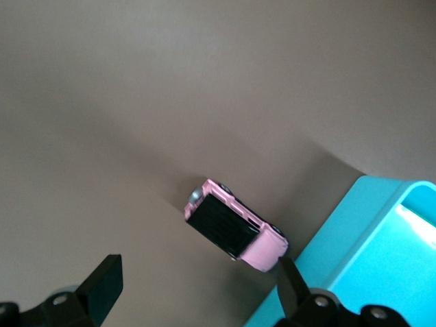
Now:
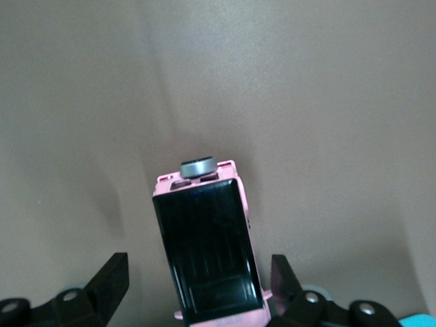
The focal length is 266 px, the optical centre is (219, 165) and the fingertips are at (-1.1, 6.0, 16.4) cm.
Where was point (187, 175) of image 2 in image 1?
[193, 202]
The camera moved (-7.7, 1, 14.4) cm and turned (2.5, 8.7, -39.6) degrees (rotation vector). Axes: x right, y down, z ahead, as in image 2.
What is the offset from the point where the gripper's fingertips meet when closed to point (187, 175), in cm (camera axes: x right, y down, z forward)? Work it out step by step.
In image 1: (193, 202)
Lens distortion: small
With the camera's turn undone = (193, 202) rotated by (-2.5, -8.7, 39.6) degrees = (132, 175)
Shift in x = 132 - 187 = -55 px
Pixels from centre = 132 - 219 = -87 px
Depth = (focal length · move right - pixels from centre · move ahead) / shift = (266 · (-7.7) - (-87) · 14.4) / (-55) = (-2048.2 - (-1252.8)) / (-55) = -795.4 / (-55) = 14.5 cm
Right of the camera = (x - centre x) · depth / focal length = (187 - 219) · 14.5 / 266 = -1.7 cm
Down from the camera = (y - centre y) · depth / focal length = (175 - 165) · 14.5 / 266 = 0.5 cm
From the fingertips = (right, down, depth) - fingertips = (-1.7, 0.5, 14.5) - (-1.1, 6.0, 16.4) = (-0.6, -5.5, -1.9) cm
Between the fingers? no
